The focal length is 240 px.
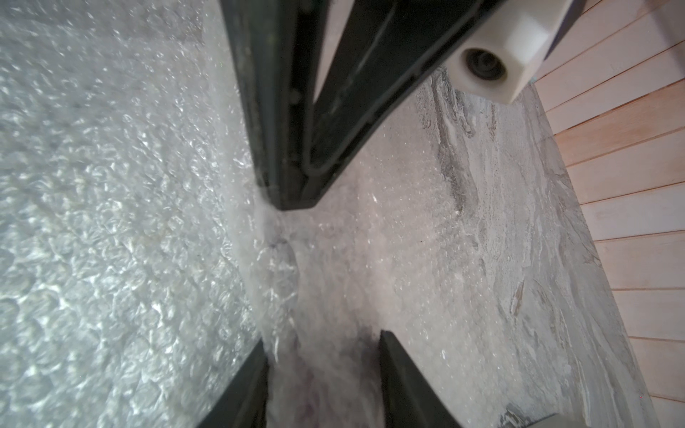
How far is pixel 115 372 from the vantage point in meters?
0.102

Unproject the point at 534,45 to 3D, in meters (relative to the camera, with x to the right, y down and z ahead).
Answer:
(0.072, -0.054, 0.084)

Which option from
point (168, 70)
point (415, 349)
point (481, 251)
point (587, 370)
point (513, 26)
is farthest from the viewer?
point (587, 370)

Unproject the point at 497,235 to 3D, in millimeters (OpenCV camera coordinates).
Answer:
(189, 26, 268)

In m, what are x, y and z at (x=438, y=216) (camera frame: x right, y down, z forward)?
(0.104, 0.005, 0.227)

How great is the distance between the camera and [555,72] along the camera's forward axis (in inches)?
18.77

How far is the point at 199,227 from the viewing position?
0.132 m

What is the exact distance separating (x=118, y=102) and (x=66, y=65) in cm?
2.7

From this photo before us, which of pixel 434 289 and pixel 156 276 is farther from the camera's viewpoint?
pixel 434 289

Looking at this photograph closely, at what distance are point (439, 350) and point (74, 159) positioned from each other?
0.251m

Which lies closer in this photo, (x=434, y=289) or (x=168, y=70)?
(x=168, y=70)

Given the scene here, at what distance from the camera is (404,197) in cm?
21.4

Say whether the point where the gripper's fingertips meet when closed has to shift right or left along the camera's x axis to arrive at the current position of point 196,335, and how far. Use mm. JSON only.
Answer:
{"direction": "left", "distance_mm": 66}

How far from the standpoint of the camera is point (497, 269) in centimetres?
25.2

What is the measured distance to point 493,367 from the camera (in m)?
0.207

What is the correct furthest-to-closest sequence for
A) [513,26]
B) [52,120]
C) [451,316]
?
[451,316], [52,120], [513,26]

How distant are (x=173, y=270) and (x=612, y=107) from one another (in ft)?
2.174

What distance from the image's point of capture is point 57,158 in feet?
0.368

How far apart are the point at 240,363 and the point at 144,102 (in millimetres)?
144

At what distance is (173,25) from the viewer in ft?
0.516

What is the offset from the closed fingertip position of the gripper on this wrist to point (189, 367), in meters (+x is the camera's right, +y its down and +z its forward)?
(-0.067, 0.019, 0.018)

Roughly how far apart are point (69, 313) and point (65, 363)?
1.8cm

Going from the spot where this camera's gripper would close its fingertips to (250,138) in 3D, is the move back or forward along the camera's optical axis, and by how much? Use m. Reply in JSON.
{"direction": "back", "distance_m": 0.037}

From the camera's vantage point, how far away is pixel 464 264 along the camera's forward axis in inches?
8.82

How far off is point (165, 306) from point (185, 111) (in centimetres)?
10.4

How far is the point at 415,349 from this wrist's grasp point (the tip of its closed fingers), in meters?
0.110

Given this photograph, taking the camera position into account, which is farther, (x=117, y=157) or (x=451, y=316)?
(x=451, y=316)
